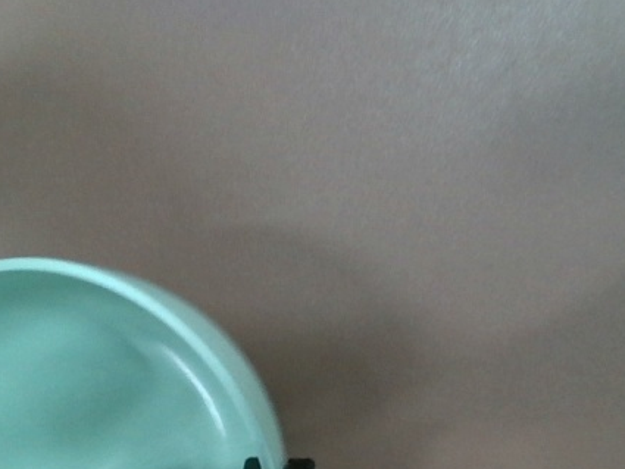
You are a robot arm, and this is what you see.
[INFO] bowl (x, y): (x=52, y=438)
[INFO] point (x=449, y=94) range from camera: 8 inches
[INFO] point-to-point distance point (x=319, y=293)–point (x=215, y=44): 4 inches
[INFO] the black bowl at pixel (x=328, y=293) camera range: not found
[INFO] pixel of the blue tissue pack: blue tissue pack not visible
